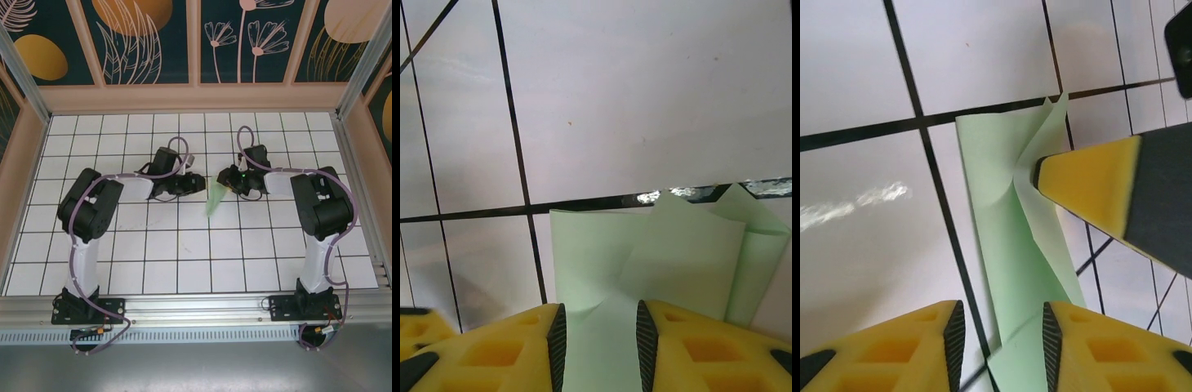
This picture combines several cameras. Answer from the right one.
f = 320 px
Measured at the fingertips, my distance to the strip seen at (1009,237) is 2 in.
